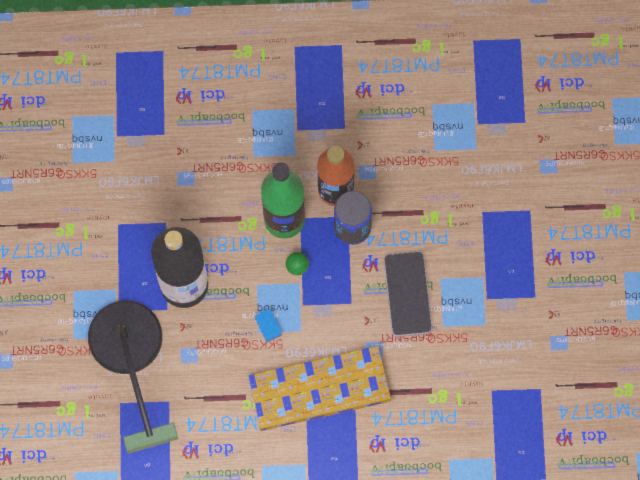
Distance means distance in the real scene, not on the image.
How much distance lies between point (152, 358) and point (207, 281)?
0.171 metres

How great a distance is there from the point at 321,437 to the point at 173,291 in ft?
1.230

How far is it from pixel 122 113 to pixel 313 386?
63.6 cm

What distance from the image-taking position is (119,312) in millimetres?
4523

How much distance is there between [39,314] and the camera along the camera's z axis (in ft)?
14.899

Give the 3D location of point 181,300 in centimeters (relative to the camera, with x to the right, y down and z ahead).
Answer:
(-24.9, 10.9, 448.7)

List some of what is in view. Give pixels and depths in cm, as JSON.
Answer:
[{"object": "ball", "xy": [297, 263], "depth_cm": 452.0}]

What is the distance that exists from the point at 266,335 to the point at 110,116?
0.516 meters

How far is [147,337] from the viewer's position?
4.510 metres

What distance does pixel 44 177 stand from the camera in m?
4.611

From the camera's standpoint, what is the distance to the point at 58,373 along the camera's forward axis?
451.1cm

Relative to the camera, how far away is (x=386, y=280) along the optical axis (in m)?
4.546

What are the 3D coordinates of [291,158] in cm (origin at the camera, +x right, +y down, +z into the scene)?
(-5.3, -15.1, 461.7)

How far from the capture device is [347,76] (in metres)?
4.660

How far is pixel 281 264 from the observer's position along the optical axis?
4563mm
